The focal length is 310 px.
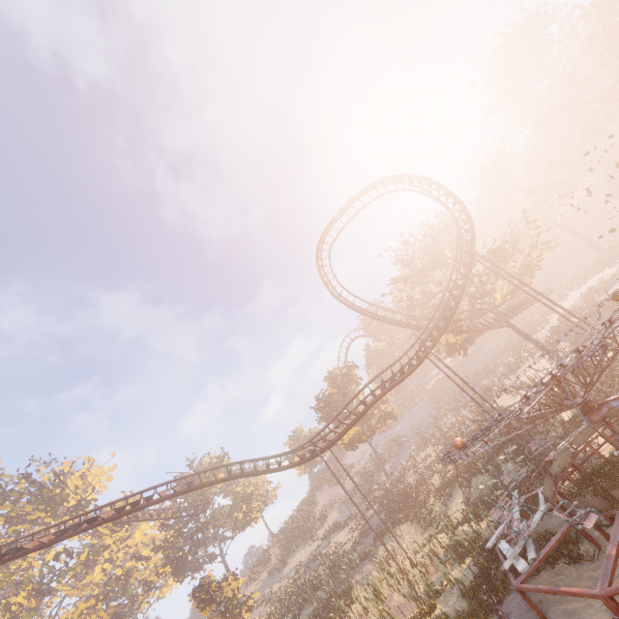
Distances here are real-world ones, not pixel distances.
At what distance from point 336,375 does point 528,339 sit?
874 inches

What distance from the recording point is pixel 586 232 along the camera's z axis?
71.6 meters

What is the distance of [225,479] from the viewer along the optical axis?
21.8m

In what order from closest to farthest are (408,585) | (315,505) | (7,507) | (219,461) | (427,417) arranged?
(408,585) < (7,507) < (219,461) < (427,417) < (315,505)

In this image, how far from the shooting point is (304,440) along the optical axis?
59.2m

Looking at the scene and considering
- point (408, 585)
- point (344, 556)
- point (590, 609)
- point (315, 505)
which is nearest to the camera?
point (590, 609)

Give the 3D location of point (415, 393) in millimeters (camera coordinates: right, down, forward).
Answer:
(26990, 21321, 78875)

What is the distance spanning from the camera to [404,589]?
17078 mm

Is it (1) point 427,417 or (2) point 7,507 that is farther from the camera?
(1) point 427,417

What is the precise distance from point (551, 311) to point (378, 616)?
4906 cm

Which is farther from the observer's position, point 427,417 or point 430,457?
point 427,417

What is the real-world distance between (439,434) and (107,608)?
47.6 metres

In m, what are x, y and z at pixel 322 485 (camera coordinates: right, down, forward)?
(2.71, 36.41, 64.19)

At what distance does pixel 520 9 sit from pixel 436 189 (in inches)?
2116

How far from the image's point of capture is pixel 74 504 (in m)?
44.3

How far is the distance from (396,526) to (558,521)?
1789 cm

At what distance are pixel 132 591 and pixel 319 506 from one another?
94.9 ft

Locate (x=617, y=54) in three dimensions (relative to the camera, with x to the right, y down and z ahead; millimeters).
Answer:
(45349, -37518, 45562)

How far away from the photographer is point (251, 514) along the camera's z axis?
4419cm

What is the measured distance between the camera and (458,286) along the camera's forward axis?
2316 cm

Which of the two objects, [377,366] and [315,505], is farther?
[377,366]

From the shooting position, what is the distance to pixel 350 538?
3456cm

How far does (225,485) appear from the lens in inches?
2335
